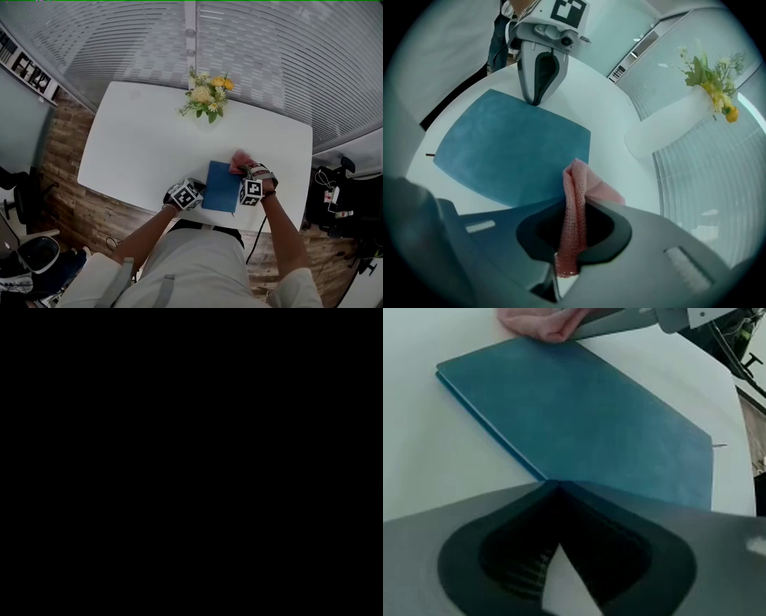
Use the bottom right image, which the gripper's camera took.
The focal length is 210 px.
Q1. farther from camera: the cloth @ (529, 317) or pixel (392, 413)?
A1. the cloth @ (529, 317)

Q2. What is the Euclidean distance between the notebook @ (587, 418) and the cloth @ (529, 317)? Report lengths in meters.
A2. 0.119 meters

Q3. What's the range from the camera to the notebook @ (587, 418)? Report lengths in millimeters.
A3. 171 millimeters

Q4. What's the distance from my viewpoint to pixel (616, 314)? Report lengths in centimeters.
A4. 16.1 centimeters

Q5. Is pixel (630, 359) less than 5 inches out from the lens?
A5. no

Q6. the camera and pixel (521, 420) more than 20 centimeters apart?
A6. no

